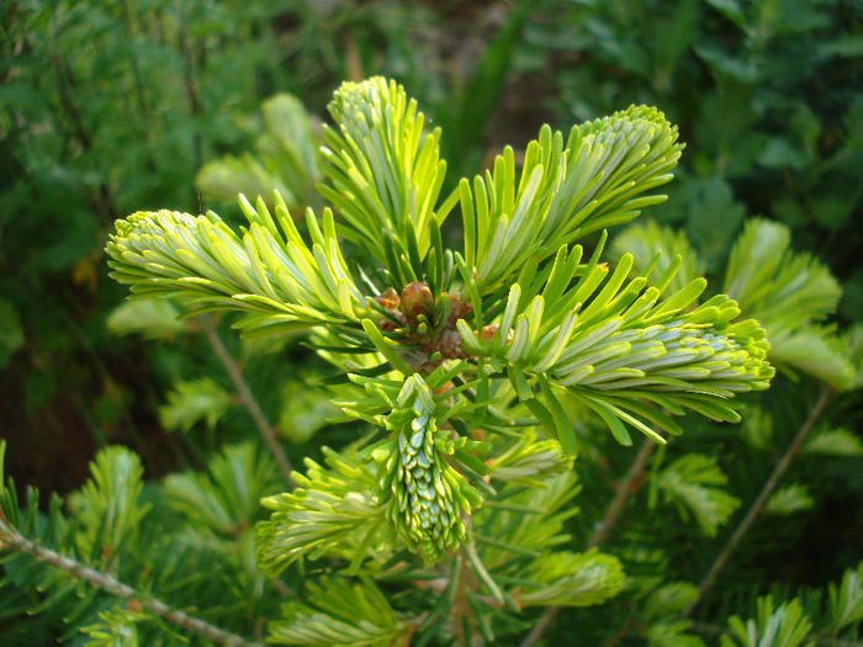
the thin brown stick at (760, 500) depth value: 0.223 m
